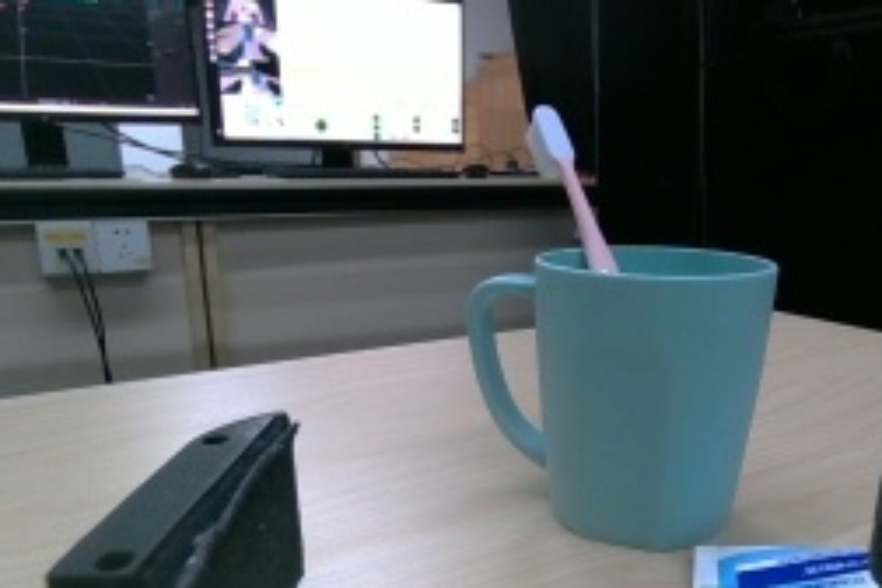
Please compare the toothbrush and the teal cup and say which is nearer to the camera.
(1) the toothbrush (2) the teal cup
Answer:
2
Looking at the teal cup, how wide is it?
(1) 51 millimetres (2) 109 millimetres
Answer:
2
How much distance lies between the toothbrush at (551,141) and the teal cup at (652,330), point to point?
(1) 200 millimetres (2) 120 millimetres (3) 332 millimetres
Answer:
2
